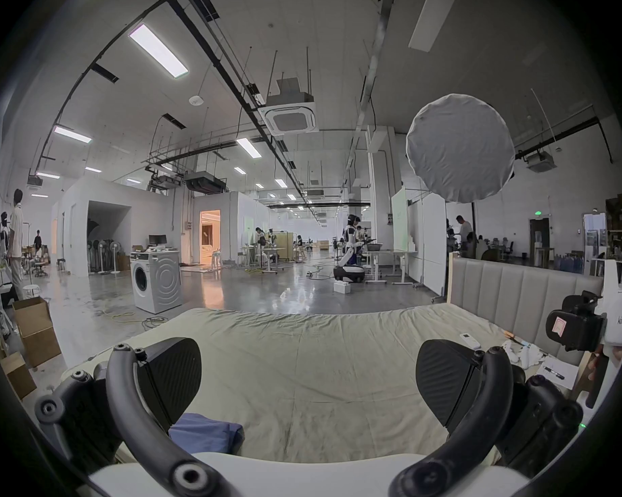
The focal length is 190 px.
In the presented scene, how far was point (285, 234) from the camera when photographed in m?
7.536

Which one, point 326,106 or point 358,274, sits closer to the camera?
point 358,274

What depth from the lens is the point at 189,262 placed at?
6.740 meters

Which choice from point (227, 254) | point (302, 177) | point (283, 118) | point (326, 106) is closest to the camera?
point (283, 118)

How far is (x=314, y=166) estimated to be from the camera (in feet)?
27.015

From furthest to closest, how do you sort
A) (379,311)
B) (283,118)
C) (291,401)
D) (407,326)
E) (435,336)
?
(283,118), (379,311), (407,326), (435,336), (291,401)

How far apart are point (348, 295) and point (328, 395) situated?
2869 millimetres

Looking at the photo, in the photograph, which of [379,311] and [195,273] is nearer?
[379,311]

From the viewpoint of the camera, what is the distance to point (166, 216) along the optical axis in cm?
633.6

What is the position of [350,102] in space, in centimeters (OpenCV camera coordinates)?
(118.5, -439.6, 462.3)

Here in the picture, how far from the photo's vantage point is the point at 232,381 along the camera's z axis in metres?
0.535

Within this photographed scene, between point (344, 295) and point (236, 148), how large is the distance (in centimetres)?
685.6

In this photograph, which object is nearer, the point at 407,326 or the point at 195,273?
the point at 407,326

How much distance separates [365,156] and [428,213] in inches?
190.41

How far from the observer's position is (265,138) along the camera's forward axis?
429.7cm

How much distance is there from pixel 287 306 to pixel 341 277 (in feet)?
5.680

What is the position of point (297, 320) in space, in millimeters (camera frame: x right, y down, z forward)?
(-83, 446, 1138)

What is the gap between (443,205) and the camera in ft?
8.090

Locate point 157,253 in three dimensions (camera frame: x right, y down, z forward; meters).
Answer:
(-2.033, 0.075, 2.028)

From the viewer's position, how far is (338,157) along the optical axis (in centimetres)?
768.5

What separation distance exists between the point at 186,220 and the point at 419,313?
26.934ft

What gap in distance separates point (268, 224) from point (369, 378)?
25.316 ft

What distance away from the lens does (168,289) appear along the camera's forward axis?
2211 millimetres
